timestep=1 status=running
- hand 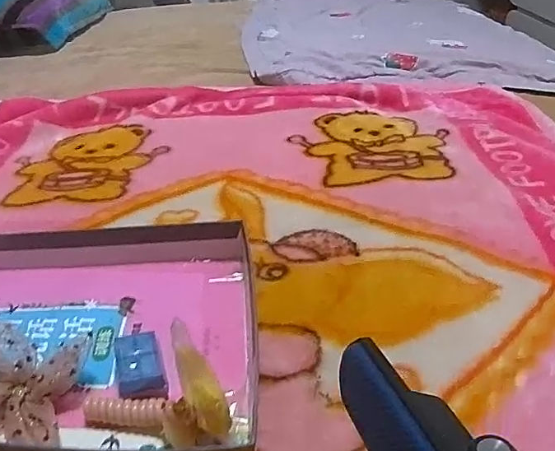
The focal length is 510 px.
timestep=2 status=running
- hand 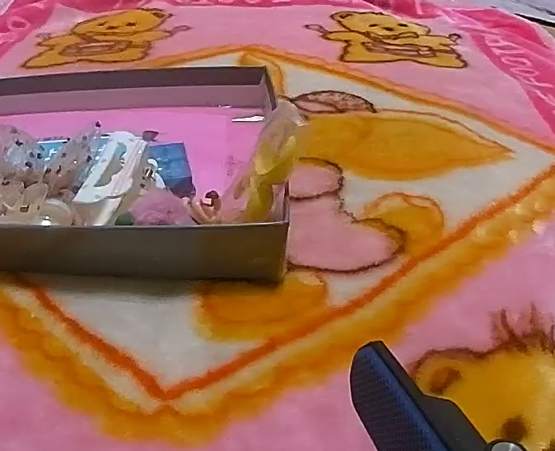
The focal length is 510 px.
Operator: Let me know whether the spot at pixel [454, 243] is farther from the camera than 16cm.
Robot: Yes.
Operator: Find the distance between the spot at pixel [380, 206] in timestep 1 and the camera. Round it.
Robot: 52cm.
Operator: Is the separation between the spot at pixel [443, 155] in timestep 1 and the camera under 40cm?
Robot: No.
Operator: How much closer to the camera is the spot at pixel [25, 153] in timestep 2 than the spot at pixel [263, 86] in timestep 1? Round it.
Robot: 55cm.
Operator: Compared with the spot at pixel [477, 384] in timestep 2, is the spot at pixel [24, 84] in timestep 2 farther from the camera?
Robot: Yes.
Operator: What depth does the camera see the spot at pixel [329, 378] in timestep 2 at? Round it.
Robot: 23cm.
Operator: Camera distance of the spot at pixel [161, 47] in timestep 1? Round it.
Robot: 112cm.
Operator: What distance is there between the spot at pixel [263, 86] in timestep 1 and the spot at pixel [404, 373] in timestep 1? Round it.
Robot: 63cm.
